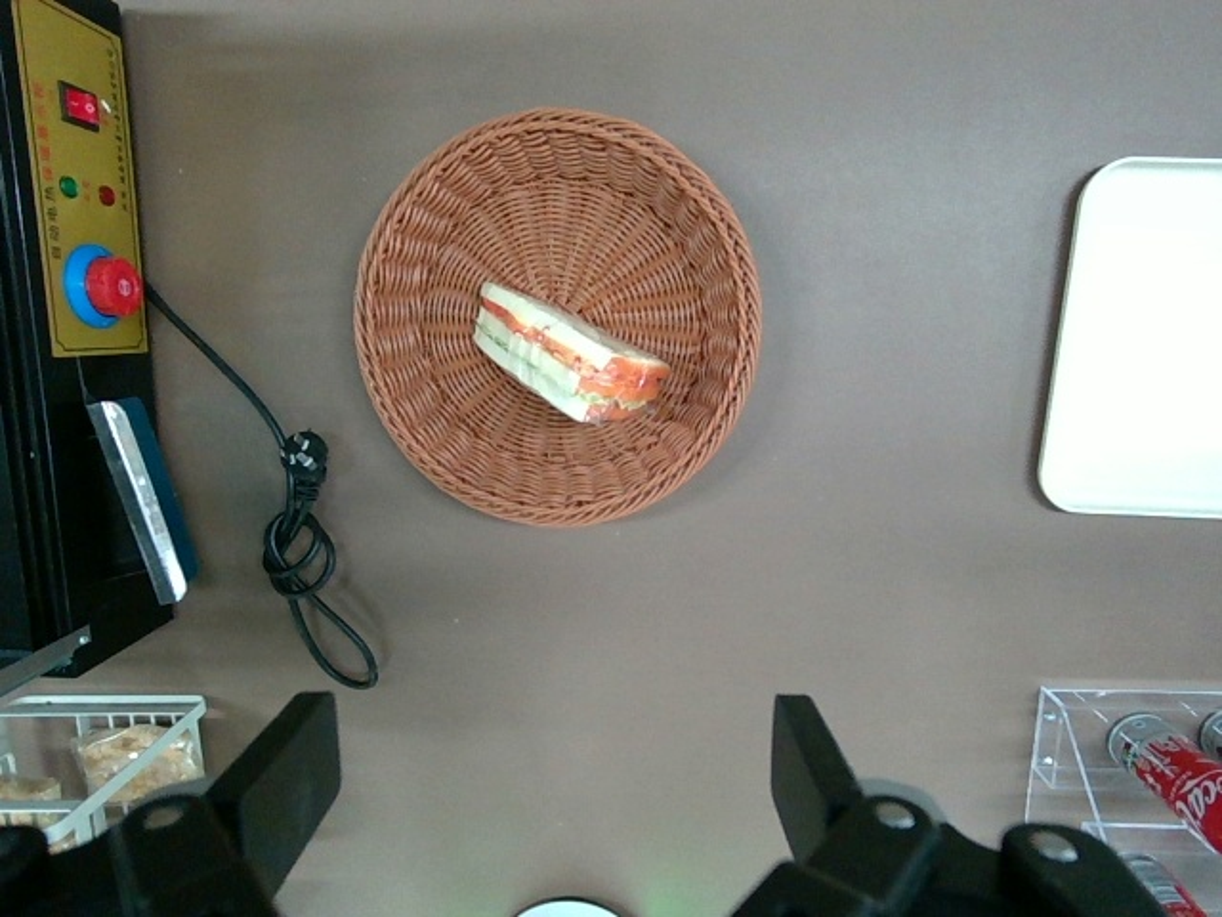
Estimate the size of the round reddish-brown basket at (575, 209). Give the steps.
Physical size ≈ 29.1 cm
Edge pixels: (558, 109), (558, 524)
Size in the image = 524 − 109 = 415 px
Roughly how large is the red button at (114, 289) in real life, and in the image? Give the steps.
Physical size ≈ 4.2 cm
Edge pixels: (114, 256), (114, 316)
Size in the image = 316 − 256 = 60 px
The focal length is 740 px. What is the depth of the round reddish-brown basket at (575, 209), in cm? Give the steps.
Depth = focal length × physical size / size in the image = 740 × 29.1 / 415 = 51.9 cm
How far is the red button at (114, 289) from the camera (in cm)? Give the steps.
Depth = focal length × physical size / size in the image = 740 × 4.2 / 60 = 51.8 cm
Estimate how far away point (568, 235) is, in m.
0.555
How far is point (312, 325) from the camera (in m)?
0.595
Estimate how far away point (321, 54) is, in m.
0.555
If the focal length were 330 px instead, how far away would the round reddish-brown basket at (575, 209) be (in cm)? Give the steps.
Depth = focal length × physical size / size in the image = 330 × 29.1 / 415 = 23.1 cm
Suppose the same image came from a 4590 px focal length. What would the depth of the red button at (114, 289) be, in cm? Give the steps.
Depth = focal length × physical size / size in the image = 4590 × 4.2 / 60 = 321.3 cm
